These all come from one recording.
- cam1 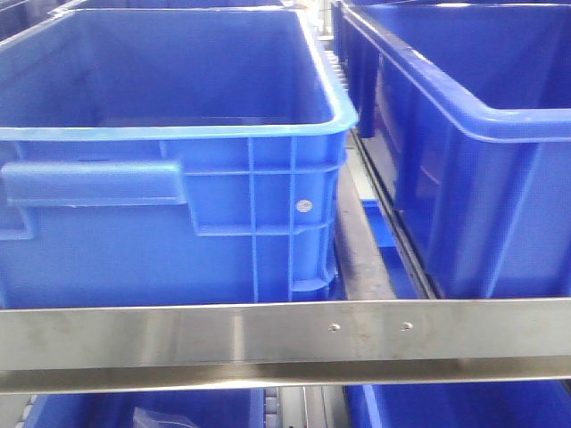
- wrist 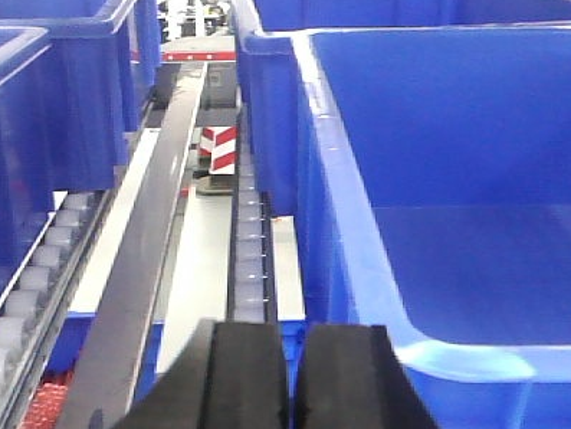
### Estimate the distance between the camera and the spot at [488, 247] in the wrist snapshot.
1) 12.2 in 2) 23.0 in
2

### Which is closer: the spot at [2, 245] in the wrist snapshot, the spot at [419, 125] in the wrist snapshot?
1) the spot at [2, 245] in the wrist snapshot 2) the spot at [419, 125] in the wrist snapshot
1

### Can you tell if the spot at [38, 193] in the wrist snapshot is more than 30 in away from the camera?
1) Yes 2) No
2

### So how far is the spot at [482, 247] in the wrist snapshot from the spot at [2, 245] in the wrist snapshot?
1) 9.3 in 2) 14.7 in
2

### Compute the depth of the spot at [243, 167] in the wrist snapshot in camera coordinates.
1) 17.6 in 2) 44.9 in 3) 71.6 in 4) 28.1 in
4

